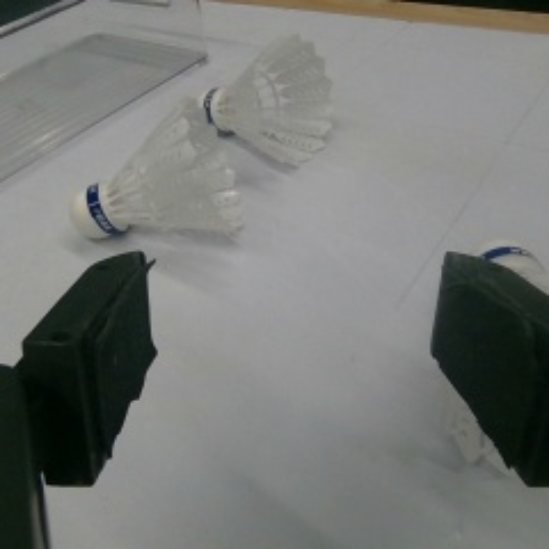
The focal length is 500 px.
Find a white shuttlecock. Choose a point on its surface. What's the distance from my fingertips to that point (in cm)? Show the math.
Where the fingertips would meet: pixel (292, 312), depth ≈ 11.2 cm
White shuttlecock: pixel (273, 108), depth ≈ 27.5 cm
Ahead = object depth - fingertip depth = 27.5 - 11.2 = 16.3 cm
Right of the fingertips ≈ 0.3 cm
Down from the fingertips ≈ -10.1 cm
Distance = √(ahead² + right² + down²) = √(16.3² + 0.3² + (-10.1)²) = 19.2 cm
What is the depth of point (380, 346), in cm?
18.0
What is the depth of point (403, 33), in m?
0.386
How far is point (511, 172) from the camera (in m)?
0.243
